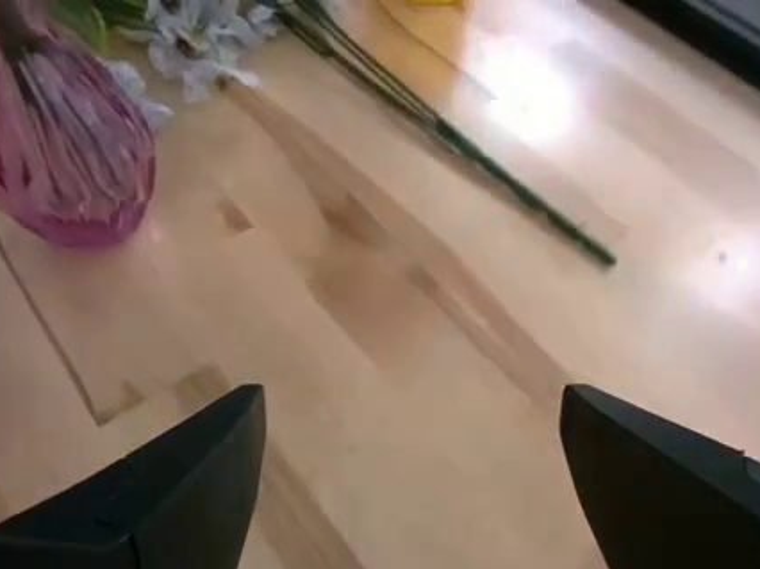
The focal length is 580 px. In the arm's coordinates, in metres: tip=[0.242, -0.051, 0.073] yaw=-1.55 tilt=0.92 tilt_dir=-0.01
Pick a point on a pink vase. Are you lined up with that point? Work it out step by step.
Pink vase: at (57, 150)
Where the gripper would land if it went straight down: (395, 522)
Offset right in the picture ≈ -0.109 m
Offset up in the picture ≈ 0.097 m
Picture right, in the arm's axes = (cos(yaw), sin(yaw)) = (cos(-1.55), sin(-1.55)) = (0.021, -1.000)
Picture up, in the arm's axes = (-sin(yaw), cos(yaw)) = (1.000, 0.021)
Move = offset right × picture right + offset up × picture up = -0.109 × (0.021, -1.000) + 0.097 × (1.000, 0.021) = (0.095, 0.111) m
Goal = tip + move = (0.242, -0.051) + (0.095, 0.111) = (0.337, 0.060) m
Distance to move = √(0.095² + 0.111²) = 0.146 m
Lined up (within 0.02 m)? 0.146 ≥ 0.02, so no
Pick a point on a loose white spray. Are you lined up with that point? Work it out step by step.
Loose white spray: at (190, 27)
Where the gripper would land if it went straight down: (395, 522)
Offset right in the picture ≈ -0.096 m
Offset up in the picture ≈ 0.217 m
Picture right, in the arm's axes = (cos(yaw), sin(yaw)) = (cos(-1.55), sin(-1.55)) = (0.021, -1.000)
Picture up, in the arm's axes = (-sin(yaw), cos(yaw)) = (1.000, 0.021)
Move = offset right × picture right + offset up × picture up = -0.096 × (0.021, -1.000) + 0.217 × (1.000, 0.021) = (0.215, 0.101) m
Goal = tip + move = (0.242, -0.051) + (0.215, 0.101) = (0.457, 0.050) m
Distance to move = √(0.215² + 0.101²) = 0.238 m
Lined up (within 0.02 m)? 0.238 ≥ 0.02, so no
